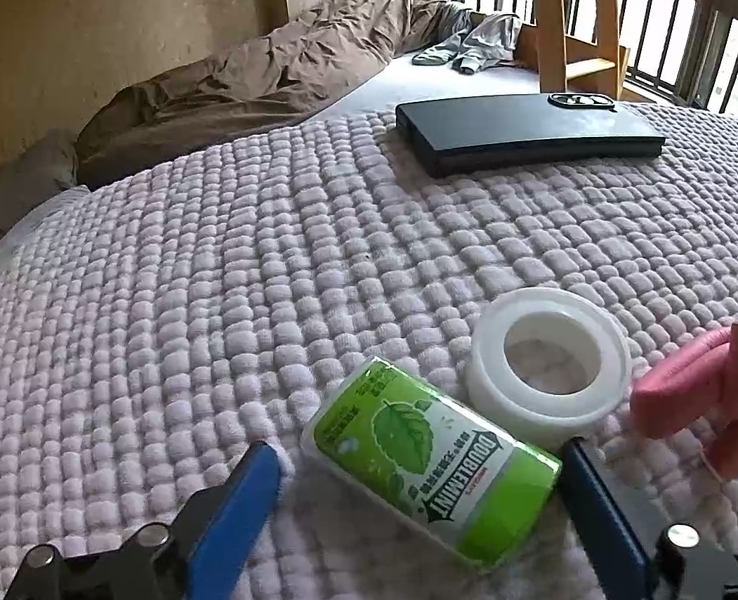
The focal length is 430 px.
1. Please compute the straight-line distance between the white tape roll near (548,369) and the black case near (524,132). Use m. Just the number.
0.143
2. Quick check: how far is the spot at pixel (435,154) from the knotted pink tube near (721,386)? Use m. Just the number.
0.162
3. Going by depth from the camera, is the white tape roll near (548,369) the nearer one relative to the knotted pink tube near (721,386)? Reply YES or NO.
NO
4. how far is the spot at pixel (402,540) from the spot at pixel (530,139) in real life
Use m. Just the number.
0.200
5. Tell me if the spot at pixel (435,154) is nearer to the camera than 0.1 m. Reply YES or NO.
NO
